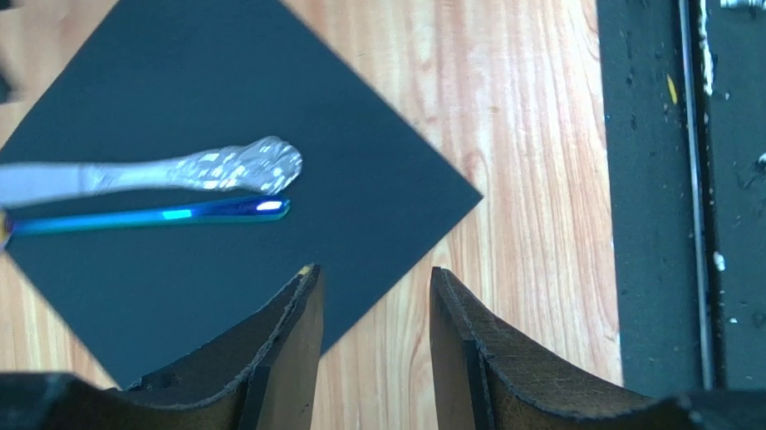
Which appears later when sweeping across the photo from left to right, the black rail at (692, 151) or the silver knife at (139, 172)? The black rail
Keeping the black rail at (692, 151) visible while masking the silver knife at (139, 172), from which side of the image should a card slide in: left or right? Left
